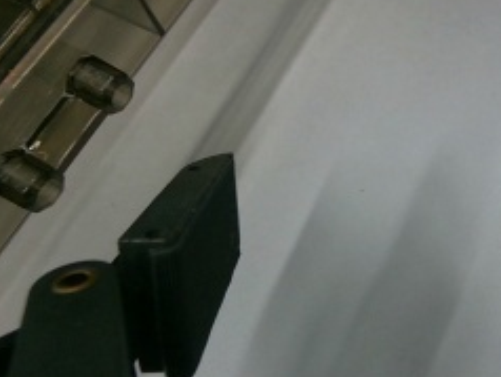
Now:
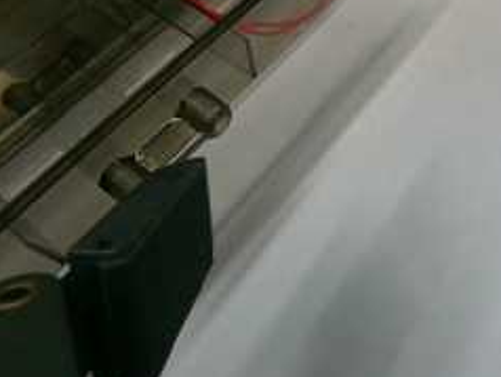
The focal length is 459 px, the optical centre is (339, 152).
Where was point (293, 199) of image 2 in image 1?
[239, 161]
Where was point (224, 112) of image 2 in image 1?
[121, 81]
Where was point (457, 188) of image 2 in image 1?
[415, 120]
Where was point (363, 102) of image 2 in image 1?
[302, 42]
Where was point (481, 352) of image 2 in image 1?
[457, 291]
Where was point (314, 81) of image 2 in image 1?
[246, 27]
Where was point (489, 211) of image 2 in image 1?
[451, 140]
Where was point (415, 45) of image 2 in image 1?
out of view
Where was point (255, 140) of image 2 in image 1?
[190, 103]
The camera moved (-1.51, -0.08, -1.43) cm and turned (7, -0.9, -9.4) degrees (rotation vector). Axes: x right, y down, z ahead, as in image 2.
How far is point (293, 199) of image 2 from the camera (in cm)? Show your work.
Match in image 1: (239, 161)
Lens distortion: small
With the camera's turn undone = (239, 161) rotated by (-7, 0.9, 9.4) degrees = (241, 201)
Parallax in x = 241 - 293 = -52 px
Pixels from centre = 241 - 339 = -98 px
Depth = (focal length × move right - pixels from centre × move ahead) / parallax = (459 × (-1.51) - (-98) × (-1.43)) / (-52) = (-693.09 - 140.14) / (-52) = -833.23 / (-52) = 16.0 cm
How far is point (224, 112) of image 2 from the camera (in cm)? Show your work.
Match in image 1: (121, 81)
Lens distortion: small
With the camera's turn undone = (121, 81) rotated by (-7, 0.9, 9.4) degrees = (143, 105)
Parallax in x = 143 - 224 = -81 px
Pixels from centre = 143 - 339 = -196 px
Depth = (focal length × move right - pixels from centre × move ahead) / parallax = (459 × (-1.51) - (-196) × (-1.43)) / (-81) = (-693.09 - 280.28) / (-81) = -973.37 / (-81) = 12.0 cm
